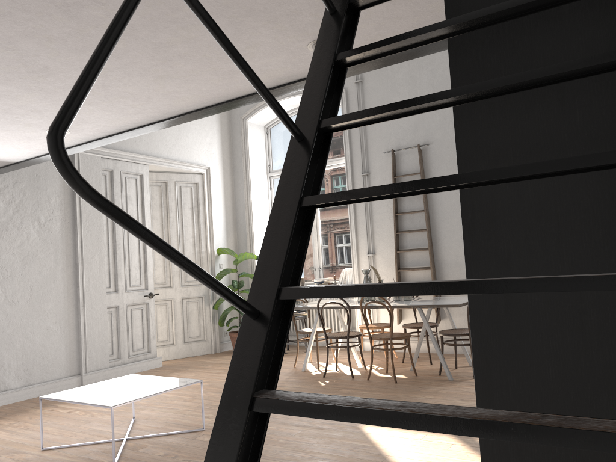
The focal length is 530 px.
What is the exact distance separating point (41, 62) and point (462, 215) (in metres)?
2.52

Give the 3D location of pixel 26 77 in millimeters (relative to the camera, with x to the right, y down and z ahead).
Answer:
(-1676, -941, 3172)

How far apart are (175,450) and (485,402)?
110 inches

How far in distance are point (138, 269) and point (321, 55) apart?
20.5 feet

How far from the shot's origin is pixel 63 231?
6324 millimetres

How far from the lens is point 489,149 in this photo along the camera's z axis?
5.43 feet

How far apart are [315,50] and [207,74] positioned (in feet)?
6.25

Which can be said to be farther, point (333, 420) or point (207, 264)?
point (207, 264)

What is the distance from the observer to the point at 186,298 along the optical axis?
8.12 metres

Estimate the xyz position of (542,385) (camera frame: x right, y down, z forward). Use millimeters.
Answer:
(687, 440, 1563)

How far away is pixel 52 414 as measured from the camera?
505 cm

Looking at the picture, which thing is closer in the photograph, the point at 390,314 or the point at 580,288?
the point at 580,288

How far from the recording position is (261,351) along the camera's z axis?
1127mm

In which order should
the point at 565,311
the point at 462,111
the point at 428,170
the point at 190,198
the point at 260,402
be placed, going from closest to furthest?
1. the point at 260,402
2. the point at 565,311
3. the point at 462,111
4. the point at 428,170
5. the point at 190,198

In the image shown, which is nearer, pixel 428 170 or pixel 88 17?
pixel 88 17

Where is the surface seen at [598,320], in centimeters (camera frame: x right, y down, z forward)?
(81, 24, 149)

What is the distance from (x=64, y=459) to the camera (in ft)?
12.3

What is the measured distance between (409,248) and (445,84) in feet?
7.30

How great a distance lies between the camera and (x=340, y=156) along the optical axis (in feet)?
27.8

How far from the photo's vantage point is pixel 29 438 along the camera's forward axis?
430cm

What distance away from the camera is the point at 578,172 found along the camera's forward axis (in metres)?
1.03

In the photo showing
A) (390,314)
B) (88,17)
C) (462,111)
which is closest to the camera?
(462,111)

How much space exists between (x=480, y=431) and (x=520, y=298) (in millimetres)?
855
